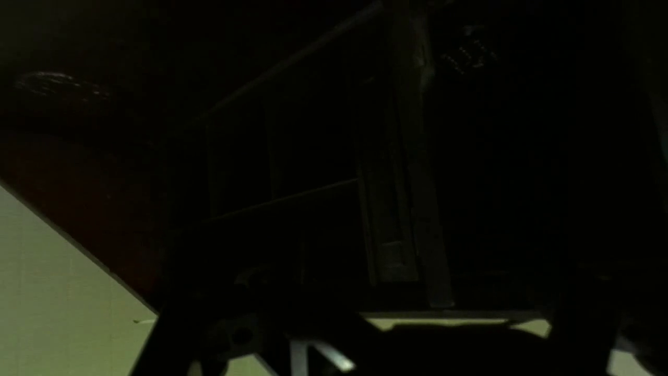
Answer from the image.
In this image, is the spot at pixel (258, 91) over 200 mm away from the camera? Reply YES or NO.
YES
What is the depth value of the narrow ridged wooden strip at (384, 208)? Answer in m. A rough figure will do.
0.32 m
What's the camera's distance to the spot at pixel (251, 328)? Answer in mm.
114 mm
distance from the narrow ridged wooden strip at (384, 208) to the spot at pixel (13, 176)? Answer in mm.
432 mm
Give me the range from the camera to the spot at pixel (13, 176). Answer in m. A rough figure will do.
0.44 m
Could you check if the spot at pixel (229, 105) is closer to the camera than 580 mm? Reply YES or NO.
YES
